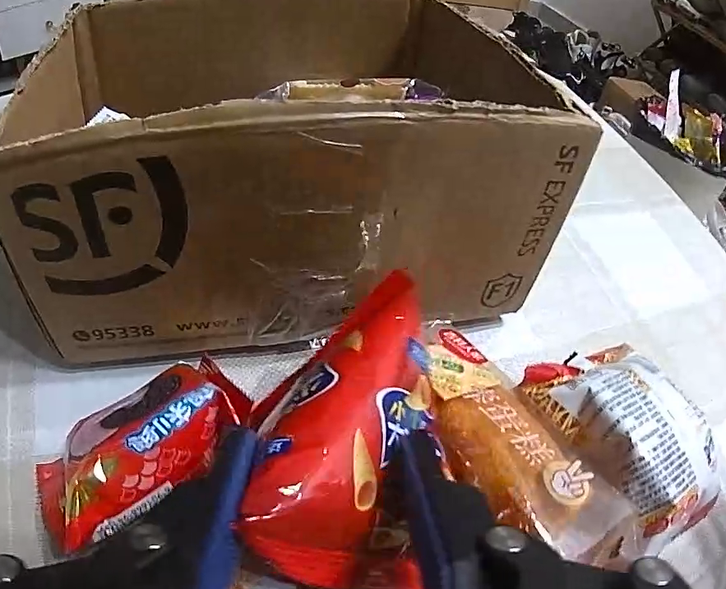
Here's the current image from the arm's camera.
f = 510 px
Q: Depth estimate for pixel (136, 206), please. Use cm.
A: 14.2 cm
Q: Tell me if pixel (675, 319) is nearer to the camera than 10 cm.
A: no
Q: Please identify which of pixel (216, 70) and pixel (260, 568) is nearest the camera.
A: pixel (260, 568)
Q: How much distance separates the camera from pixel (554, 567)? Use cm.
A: 6.6 cm
